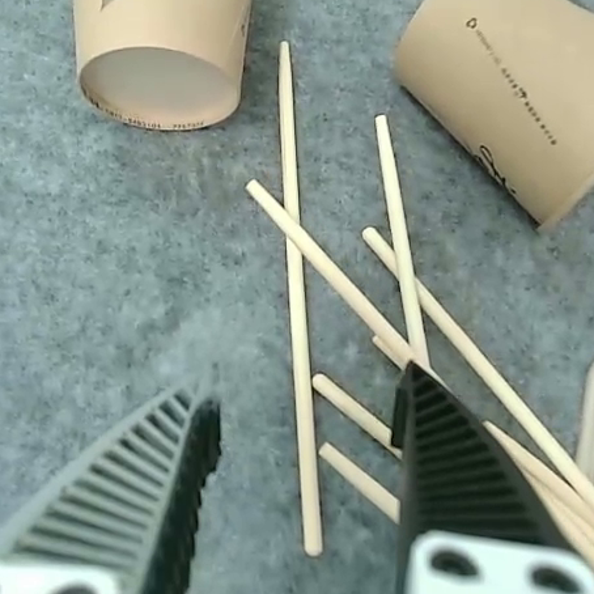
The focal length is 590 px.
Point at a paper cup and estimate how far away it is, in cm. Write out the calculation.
Position in the image: (162, 45)
Edges: (76, 54), (245, 54)
Apparent span = 245 - 76 = 169 px
Real span ≈ 5.3 cm
Distance from the camera = focal length · real span / apparent span = 590 · 5.3 / 169 = 18.5 cm
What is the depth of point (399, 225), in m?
0.21
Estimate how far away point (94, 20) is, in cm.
17.8
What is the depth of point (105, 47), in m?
0.18
